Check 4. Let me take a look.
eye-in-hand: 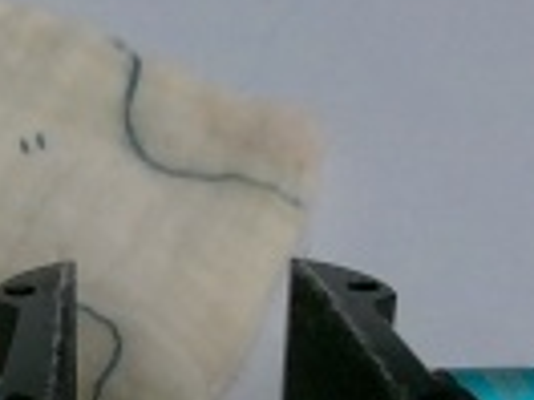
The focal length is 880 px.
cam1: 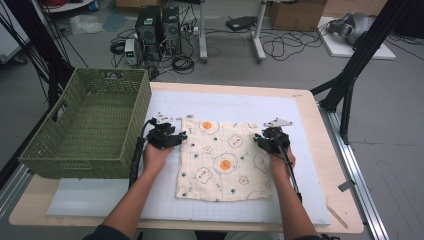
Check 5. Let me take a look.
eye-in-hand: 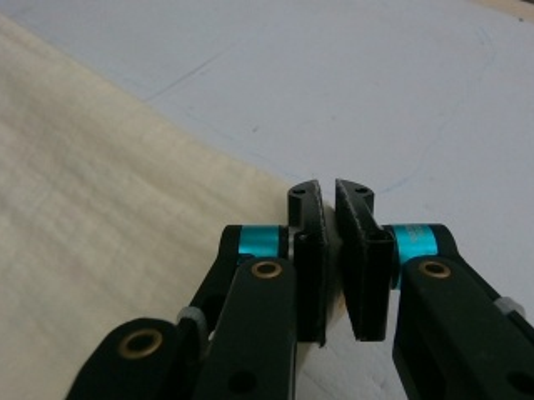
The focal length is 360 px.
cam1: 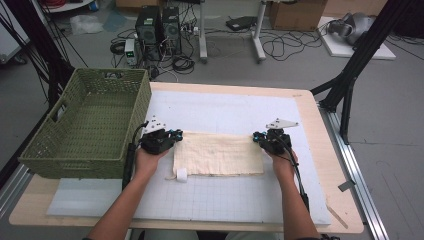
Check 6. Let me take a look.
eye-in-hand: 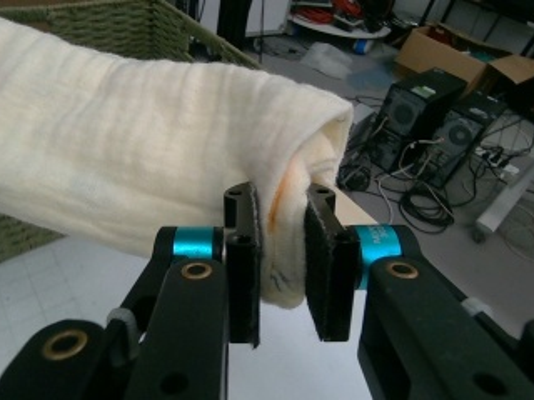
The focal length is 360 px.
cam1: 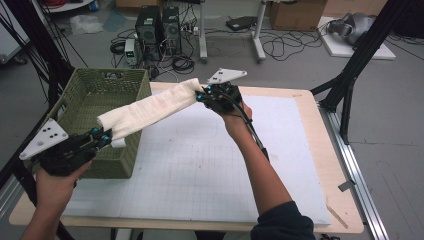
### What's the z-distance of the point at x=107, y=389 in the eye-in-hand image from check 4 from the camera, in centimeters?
Maybe 12.5cm.

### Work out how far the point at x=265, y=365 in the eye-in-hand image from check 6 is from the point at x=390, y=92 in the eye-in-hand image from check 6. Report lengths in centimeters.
Looks like 144.0cm.

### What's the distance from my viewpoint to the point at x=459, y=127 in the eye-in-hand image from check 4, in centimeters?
It's 17.9cm away.

